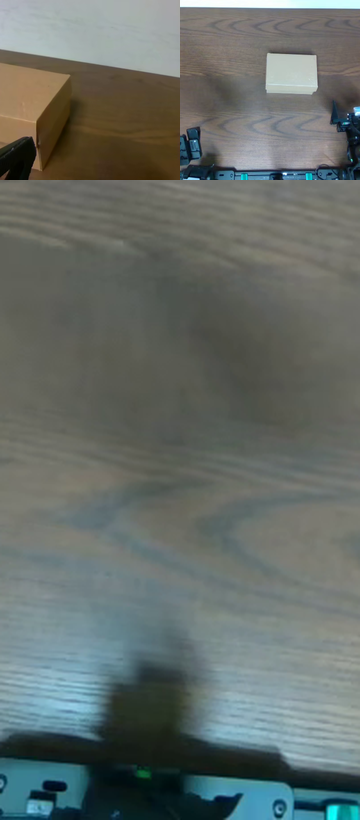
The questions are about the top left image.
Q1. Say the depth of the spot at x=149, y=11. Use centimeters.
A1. 49.6 cm.

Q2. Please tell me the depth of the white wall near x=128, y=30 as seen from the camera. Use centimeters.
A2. 53.9 cm.

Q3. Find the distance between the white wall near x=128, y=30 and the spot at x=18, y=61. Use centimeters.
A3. 38.5 cm.

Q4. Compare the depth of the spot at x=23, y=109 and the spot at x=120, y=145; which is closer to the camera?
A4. The spot at x=23, y=109.

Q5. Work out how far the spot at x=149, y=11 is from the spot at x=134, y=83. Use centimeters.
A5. 23.8 cm.

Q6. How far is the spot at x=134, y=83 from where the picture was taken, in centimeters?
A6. 51.6 cm.

